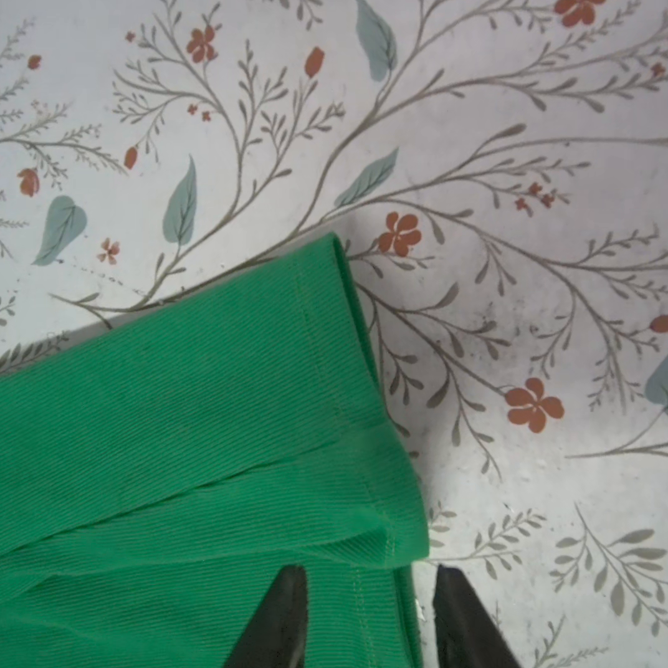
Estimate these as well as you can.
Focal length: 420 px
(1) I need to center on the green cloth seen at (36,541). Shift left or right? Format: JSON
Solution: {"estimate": "left"}
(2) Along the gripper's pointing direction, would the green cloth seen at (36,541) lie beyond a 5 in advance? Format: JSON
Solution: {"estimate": false}
